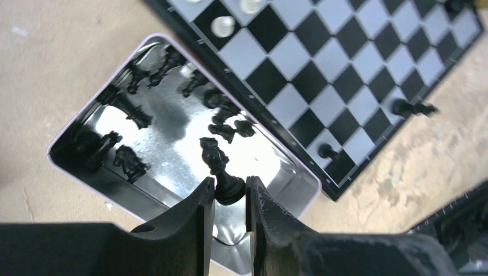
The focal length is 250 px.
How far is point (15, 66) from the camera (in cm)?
18.2
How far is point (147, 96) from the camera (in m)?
0.210
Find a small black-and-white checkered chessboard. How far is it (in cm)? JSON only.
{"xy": [324, 57], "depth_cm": 23.8}
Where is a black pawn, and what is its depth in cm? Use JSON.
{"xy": [110, 98], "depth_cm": 18.5}
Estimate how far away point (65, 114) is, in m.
0.197
